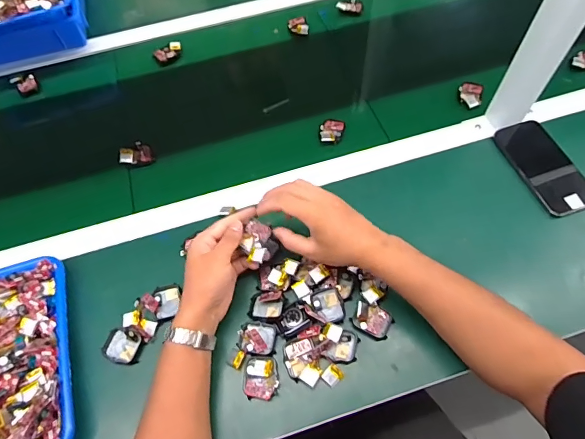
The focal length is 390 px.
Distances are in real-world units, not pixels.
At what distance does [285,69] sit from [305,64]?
0.064 meters

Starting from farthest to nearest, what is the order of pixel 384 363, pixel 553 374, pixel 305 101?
pixel 305 101 > pixel 384 363 > pixel 553 374

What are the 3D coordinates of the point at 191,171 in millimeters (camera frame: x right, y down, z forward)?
(-160, -75, 626)

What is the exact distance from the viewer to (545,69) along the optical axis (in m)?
0.517

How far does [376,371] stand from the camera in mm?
458

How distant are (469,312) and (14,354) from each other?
20.35 inches

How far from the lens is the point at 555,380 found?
1.246 feet

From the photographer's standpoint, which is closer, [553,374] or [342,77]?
[553,374]

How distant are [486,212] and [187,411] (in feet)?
1.552

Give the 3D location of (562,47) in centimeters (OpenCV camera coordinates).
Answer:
(33.3, -21.3, 48.8)

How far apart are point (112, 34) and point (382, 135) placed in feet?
1.926

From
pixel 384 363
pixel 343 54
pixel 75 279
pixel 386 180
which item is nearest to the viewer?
pixel 384 363

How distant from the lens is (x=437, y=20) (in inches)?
35.25

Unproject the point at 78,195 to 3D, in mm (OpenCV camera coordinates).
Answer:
(-399, -46, 736)

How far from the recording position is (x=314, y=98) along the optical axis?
1268mm

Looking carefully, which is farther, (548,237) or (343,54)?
(343,54)

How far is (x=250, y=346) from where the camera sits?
0.469 meters

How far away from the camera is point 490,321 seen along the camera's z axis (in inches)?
16.26

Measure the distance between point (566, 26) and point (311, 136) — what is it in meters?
0.345

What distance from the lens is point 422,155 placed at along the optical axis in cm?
59.7

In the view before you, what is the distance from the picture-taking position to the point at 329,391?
44.8 centimetres

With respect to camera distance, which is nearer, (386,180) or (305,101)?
(386,180)

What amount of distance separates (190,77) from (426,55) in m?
0.699
